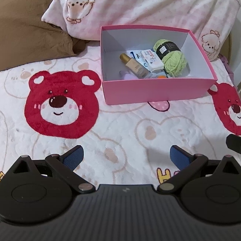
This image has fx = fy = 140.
Prompt: So how far is pixel [160, 24] from the blanket at pixel [124, 130]? Report lengths in meters.
Response: 0.352 m

Prompt: Not the pixel distance, the real one: how far is pixel [75, 59] from pixel [153, 140]? Report lengths in meters.
Response: 0.346 m

Prompt: Depth to the blanket at pixel [124, 130], please. Report lengths in meters.
Response: 0.329 m

